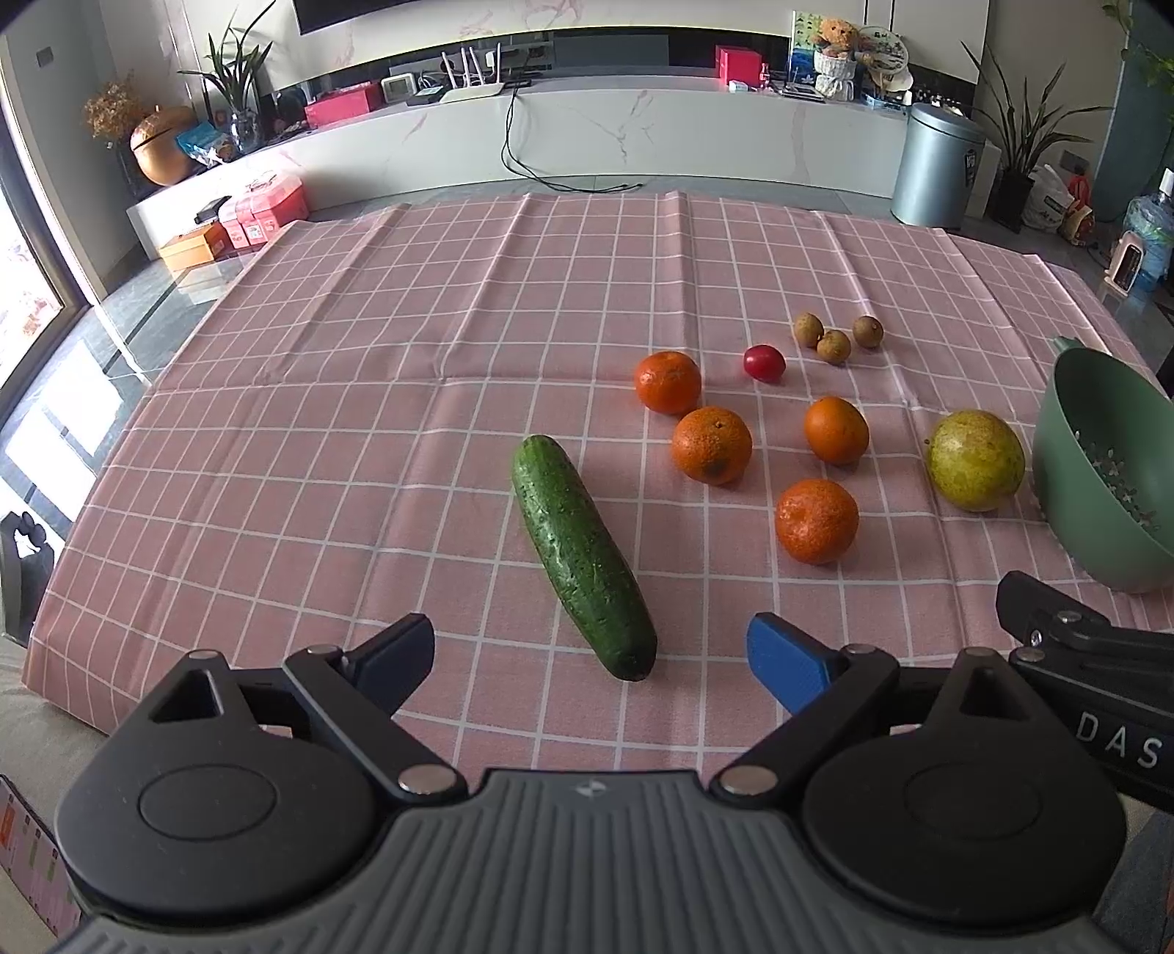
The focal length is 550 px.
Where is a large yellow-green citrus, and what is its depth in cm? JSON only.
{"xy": [974, 459], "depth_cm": 26.9}
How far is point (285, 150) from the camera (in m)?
1.451
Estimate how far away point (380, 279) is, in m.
0.510
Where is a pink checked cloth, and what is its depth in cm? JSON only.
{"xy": [331, 441], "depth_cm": 37.7}
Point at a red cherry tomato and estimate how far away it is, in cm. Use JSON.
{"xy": [764, 362], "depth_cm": 36.8}
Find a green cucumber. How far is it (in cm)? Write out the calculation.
Pixel: (582, 555)
Opposite edges: (548, 577), (615, 542)
Span in the image = √((615 − 548)² + (577 − 542)²) = 76 px
Real span ≈ 3.8 cm
Depth = focal length × real span / span in the image = 550 × 3.8 / 76 = 27.5 cm
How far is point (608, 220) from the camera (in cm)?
54.7
